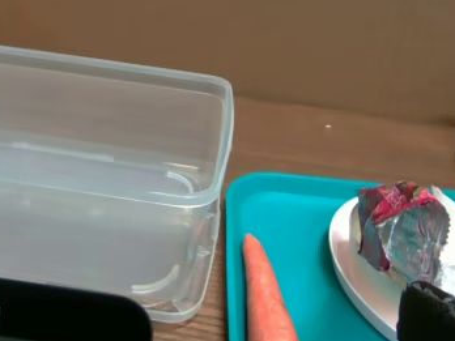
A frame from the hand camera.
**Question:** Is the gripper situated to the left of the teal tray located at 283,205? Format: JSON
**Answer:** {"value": true}

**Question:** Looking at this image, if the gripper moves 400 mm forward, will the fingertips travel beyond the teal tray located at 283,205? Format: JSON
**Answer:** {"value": true}

